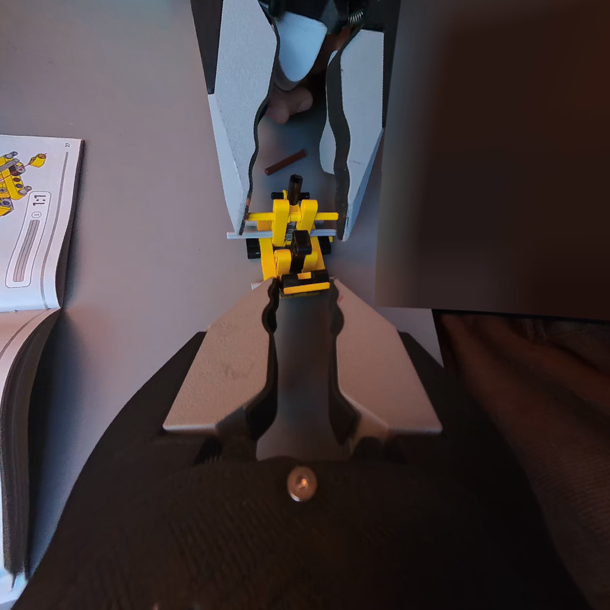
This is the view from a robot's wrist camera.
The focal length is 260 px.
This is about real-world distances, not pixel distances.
> Distance from the spot at [67, 365] to the spot at [559, 549]?
26.1cm
> The spot at [113, 44] — depth?
20.7cm
> Is the spot at [23, 361] farther from the camera than the spot at [344, 598]?
Yep
> How far from the camera would you say the spot at [559, 549] is?
12.6cm
> Tell me how far it is between the spot at [23, 361] and the spot at [113, 44].
25.7cm
> distance camera the spot at [10, 217]
14.4cm
> How far into the scene is the spot at [248, 214], counting from the camera?
14.5cm
